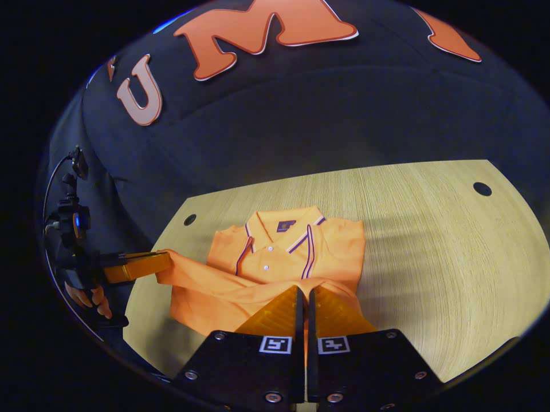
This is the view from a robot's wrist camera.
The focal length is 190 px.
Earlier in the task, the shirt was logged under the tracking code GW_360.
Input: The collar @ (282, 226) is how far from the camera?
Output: 36.6 centimeters
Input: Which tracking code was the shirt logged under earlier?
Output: The shirt was logged under the tracking code GW_360.
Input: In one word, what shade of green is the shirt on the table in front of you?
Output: Orange
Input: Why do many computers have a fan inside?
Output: A fan moves air through the computer to keep its parts from overheating.
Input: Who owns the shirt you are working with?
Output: I can't tell from the photo.
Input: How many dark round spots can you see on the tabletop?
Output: There are two dark round spots on the tabletop.
